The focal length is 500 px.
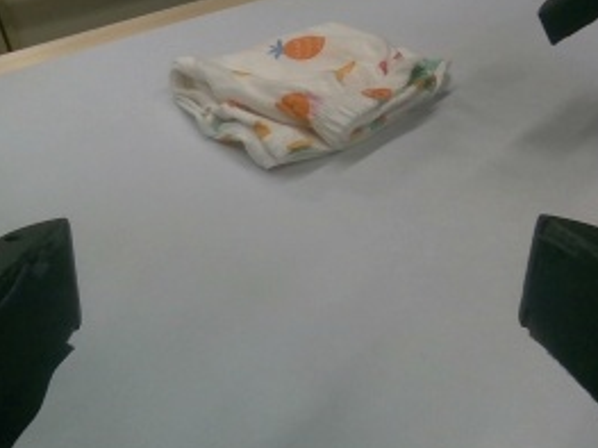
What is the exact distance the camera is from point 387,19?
1.461ft

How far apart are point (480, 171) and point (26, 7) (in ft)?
4.757

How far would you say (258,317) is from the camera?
0.645ft

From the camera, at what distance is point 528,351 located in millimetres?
189

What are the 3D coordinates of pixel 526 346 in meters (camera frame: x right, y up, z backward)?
(0.083, -0.045, -0.190)

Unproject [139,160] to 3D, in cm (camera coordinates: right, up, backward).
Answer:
(-9.2, 3.7, -27.6)

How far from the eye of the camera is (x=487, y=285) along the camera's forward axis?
21.2 cm

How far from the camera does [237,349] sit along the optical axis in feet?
0.609

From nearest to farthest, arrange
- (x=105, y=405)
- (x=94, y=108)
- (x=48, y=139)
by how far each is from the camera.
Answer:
1. (x=105, y=405)
2. (x=48, y=139)
3. (x=94, y=108)

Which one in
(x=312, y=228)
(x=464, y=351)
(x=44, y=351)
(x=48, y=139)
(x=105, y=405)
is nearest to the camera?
(x=44, y=351)

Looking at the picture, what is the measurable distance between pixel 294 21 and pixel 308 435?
14.73 inches

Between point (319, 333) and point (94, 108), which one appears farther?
point (94, 108)

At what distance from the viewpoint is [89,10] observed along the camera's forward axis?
56.01 inches

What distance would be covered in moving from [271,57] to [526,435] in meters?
0.272

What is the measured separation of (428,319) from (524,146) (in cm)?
14.5

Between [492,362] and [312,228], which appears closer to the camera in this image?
[492,362]

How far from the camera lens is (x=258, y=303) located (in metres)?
0.202

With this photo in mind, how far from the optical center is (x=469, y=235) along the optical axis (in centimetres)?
23.5

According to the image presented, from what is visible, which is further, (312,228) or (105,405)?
(312,228)

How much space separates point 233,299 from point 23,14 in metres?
1.455

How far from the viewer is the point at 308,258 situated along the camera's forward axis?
0.726 feet

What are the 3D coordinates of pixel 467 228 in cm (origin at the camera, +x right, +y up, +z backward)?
(7.8, -0.2, -23.8)

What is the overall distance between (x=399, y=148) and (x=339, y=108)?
0.044 m
